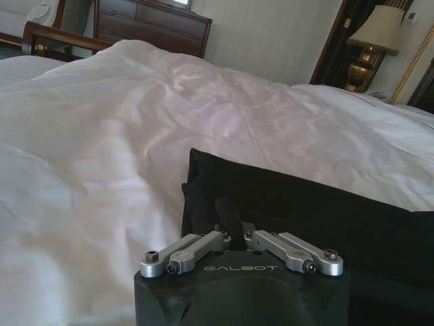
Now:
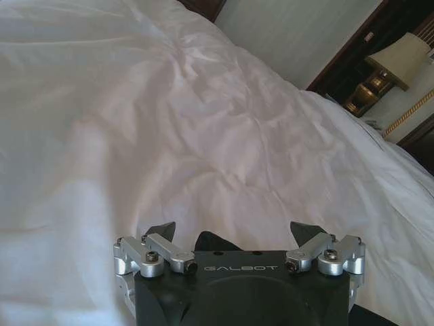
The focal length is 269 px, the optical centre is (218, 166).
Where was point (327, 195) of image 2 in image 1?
[311, 141]
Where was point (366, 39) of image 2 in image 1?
[346, 26]
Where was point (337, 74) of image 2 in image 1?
[330, 66]
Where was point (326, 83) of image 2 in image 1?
[325, 76]
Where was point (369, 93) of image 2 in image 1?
[363, 69]
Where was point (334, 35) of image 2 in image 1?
[315, 33]
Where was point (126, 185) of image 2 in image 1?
[138, 140]
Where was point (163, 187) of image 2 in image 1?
[163, 140]
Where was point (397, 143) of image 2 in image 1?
[406, 104]
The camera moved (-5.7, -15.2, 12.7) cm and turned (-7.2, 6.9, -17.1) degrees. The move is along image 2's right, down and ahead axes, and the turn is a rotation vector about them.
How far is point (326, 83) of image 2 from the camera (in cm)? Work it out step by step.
In image 1: (325, 76)
Lens distortion: small
With the camera's turn undone = (325, 76) rotated by (7.2, -6.9, 17.1) degrees = (319, 74)
Shift in y = 74 − 83 = -9 px, too small to triangulate
Estimated depth ≈ 342.2 cm
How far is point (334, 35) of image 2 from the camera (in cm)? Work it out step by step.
In image 1: (315, 33)
Lens distortion: small
With the camera's turn undone = (315, 33) rotated by (7.2, -6.9, 17.1) degrees = (325, 27)
Shift in x = 325 − 334 = -9 px, too small to triangulate
Estimated depth ≈ 320.5 cm
